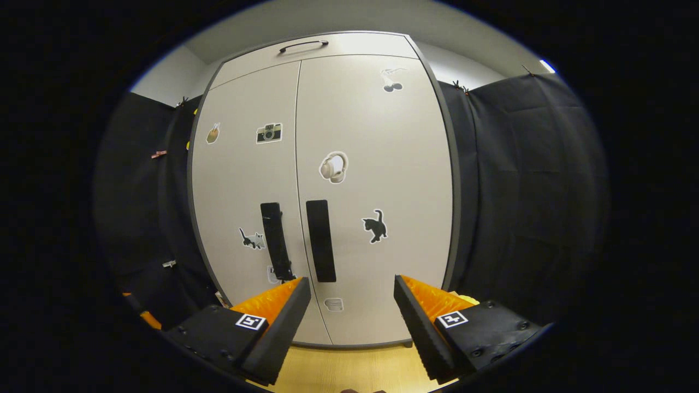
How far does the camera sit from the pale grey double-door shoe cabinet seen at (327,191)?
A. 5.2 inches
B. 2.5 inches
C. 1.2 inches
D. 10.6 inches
D.
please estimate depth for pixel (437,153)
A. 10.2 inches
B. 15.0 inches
A.
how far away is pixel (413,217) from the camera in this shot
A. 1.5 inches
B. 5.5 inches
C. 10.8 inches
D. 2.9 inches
C.
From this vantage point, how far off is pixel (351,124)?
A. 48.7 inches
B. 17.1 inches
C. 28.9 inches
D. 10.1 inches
D.
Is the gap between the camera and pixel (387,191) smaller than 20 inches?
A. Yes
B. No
A.
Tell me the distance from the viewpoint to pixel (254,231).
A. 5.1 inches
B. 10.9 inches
B.
